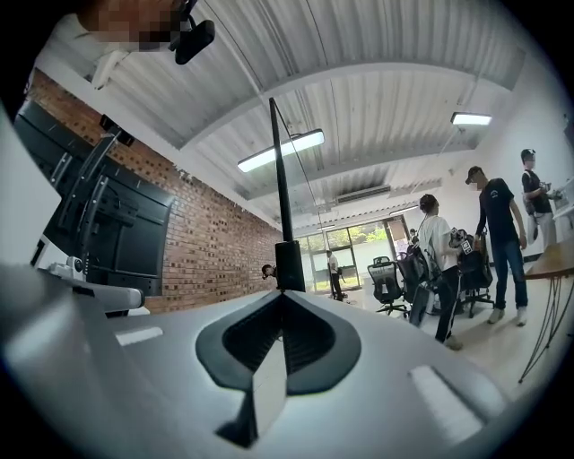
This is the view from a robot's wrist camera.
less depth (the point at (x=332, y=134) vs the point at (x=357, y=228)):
the point at (x=332, y=134)
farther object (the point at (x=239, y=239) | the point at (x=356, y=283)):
the point at (x=356, y=283)
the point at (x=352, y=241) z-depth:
4.02 meters
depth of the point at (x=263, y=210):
3.26 meters
